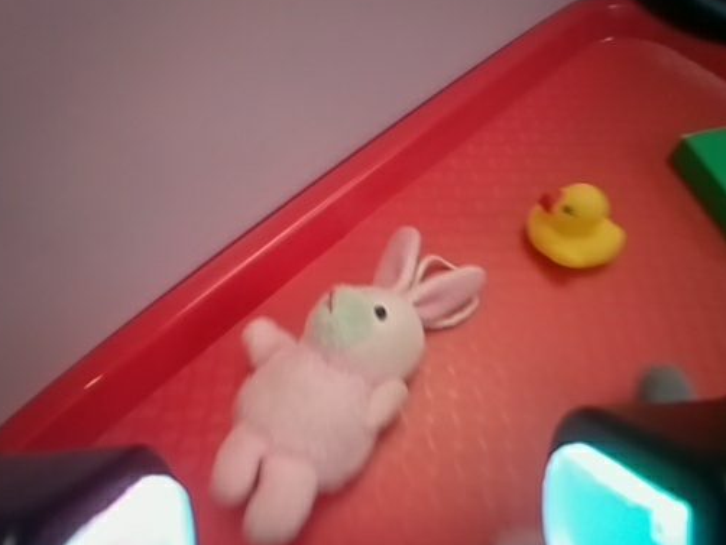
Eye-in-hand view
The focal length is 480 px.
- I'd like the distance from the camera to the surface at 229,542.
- I'd estimate 0.190 meters.
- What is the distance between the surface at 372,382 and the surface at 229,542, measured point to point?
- Roughly 0.089 meters in a straight line.
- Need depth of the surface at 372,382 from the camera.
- Close to 0.195 meters.
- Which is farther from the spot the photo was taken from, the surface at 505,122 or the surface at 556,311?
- The surface at 505,122 is the more distant one.
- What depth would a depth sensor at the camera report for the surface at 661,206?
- Depth: 0.259 meters.
